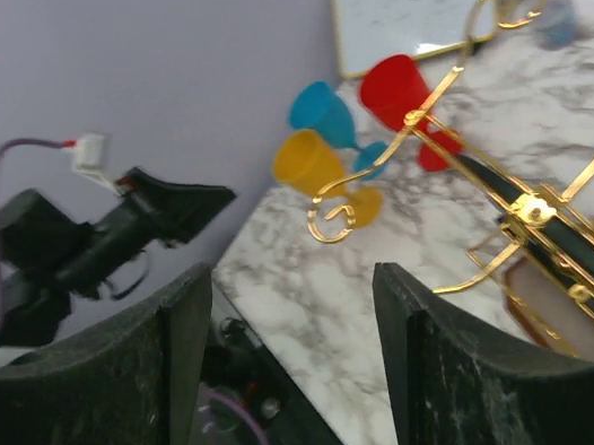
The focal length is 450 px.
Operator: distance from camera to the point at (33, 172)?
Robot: 0.706 m
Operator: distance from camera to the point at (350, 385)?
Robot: 0.591 m
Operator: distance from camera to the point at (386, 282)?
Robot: 0.126 m
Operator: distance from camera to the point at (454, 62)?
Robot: 0.714 m
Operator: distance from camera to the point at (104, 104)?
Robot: 0.722 m
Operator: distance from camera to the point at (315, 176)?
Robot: 0.593 m
